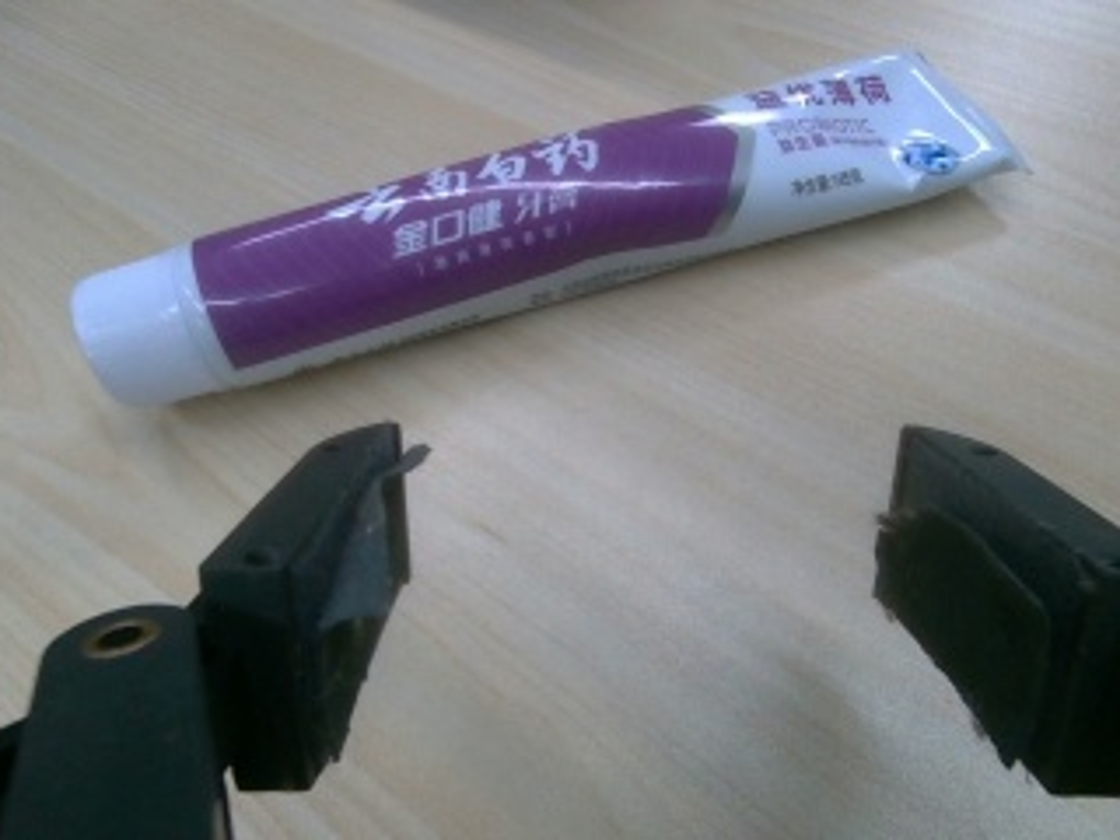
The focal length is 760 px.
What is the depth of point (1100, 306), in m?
0.159
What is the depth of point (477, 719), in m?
0.125
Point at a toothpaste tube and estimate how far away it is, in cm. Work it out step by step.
Position in the image: (579, 211)
Edges: (84, 348), (968, 104)
Size in pixels = sqrt((968 - 84)^2 + (348 - 104)^2) = 917 px
True size ≈ 19.0 cm
Distance = focal length * true size / size in pixels = 760 * 19.0 / 917 = 15.7 cm
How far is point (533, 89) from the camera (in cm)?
21.0
